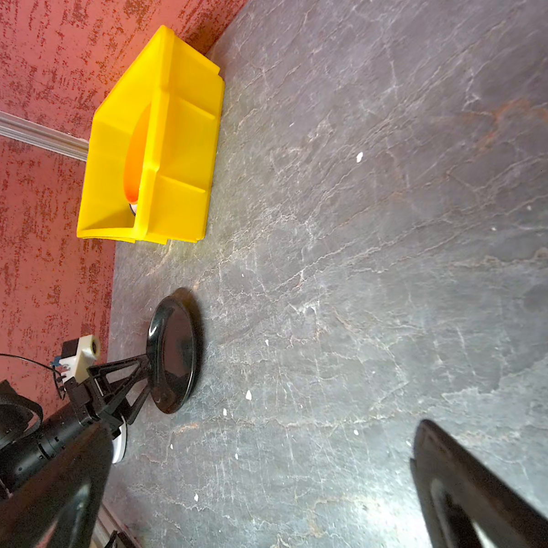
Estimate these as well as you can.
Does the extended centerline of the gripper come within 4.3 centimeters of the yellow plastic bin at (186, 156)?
No

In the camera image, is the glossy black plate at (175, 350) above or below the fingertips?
Above

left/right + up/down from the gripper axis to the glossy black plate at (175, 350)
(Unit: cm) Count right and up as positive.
(-11.5, -21.4)

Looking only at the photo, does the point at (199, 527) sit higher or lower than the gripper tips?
Lower

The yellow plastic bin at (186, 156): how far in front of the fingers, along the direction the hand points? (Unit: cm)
35.0

